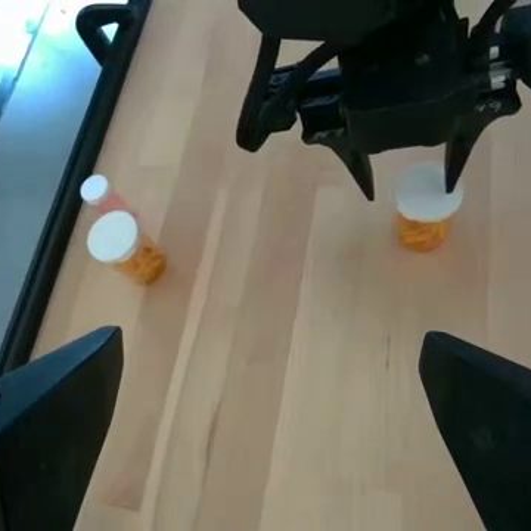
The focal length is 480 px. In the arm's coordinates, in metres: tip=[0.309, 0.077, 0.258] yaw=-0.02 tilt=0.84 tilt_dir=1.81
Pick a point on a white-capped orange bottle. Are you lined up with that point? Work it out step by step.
White-capped orange bottle: pixel (425, 211)
Where the gripper would land if lowered vertically: (345, 454)
Error right in the image ≈ 0.073 m
Error up in the image ≈ 0.146 m
Image right, in the arm's axes = (cos(yaw), sin(yaw)) = (cos(-0.02), sin(-0.02)) = (1.000, -0.020)
Image up, in the arm's axes = (-sin(yaw), cos(yaw)) = (0.020, 1.000)
Move = error right * image right + error up * image up = 0.073 * (1.000, -0.020) + 0.146 * (0.020, 1.000) = (0.076, 0.145) m
New position = tip + move = (0.309, 0.077) + (0.076, 0.145) = (0.385, 0.222) m
Distance to move = sqrt(0.076^2 + 0.145^2) = 0.164 m
Lined up (within 0.02 m)? 0.164 >= 0.02, so no
